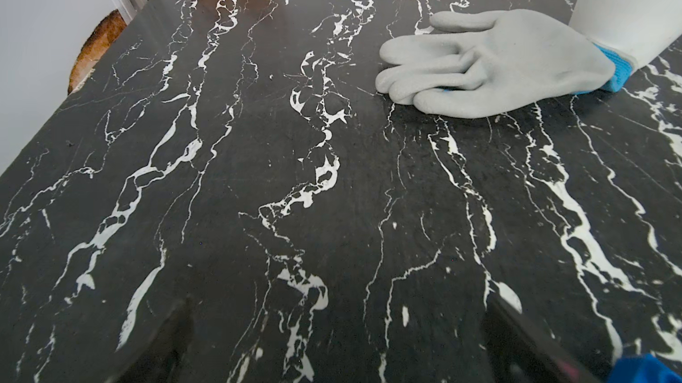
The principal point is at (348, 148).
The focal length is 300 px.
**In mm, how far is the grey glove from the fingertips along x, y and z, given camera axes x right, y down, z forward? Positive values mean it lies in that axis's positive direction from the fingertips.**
(133, -113, 130)

